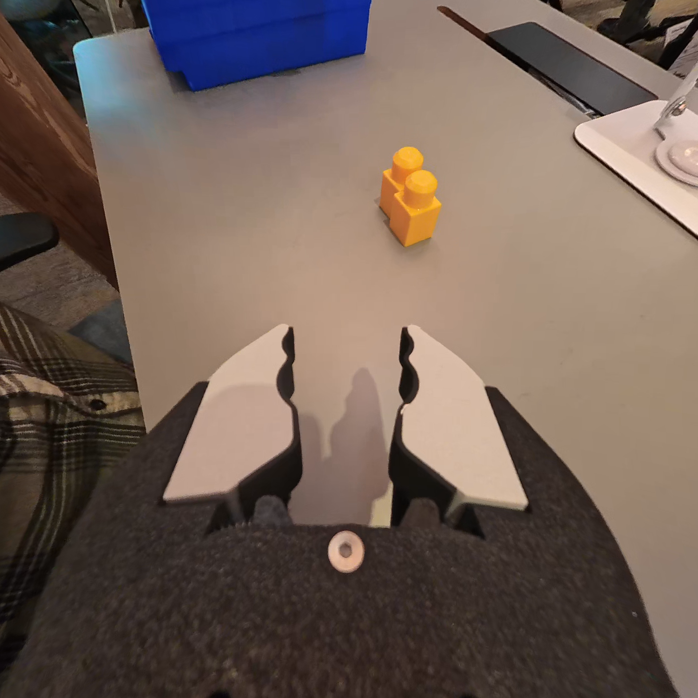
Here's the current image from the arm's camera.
Straight-line distance, the surface at (x=53, y=5) to the surface at (x=384, y=252): 237.2 cm.
The actual distance between the surface at (x=211, y=263) and the surface at (x=44, y=256) is close to 154.0 cm.
Measured from the camera, the surface at (x=539, y=361) is 23.7 cm away.
The surface at (x=53, y=25) and the surface at (x=539, y=361) are 272.0 cm apart.
